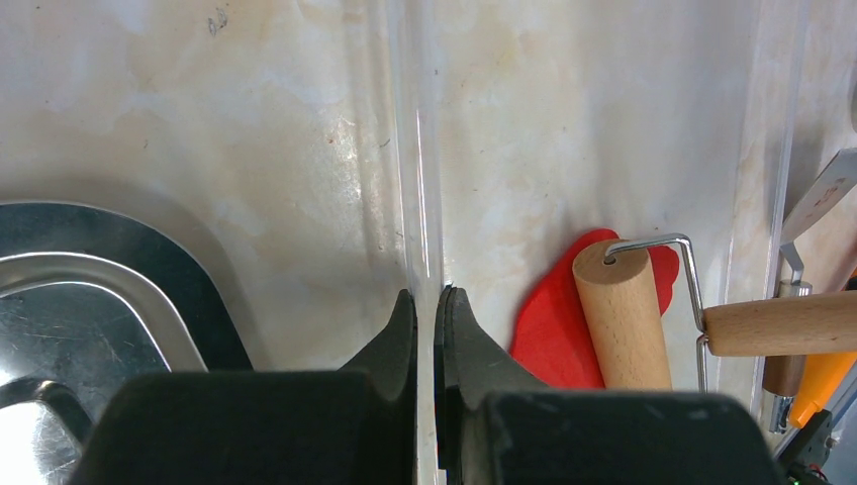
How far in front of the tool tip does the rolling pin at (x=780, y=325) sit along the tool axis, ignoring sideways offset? The axial distance from the jaws to the rolling pin at (x=780, y=325) is 0.5 cm.
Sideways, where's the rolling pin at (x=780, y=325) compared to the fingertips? The side offset from the fingertips to the rolling pin at (x=780, y=325) works out to 13.9 cm right.
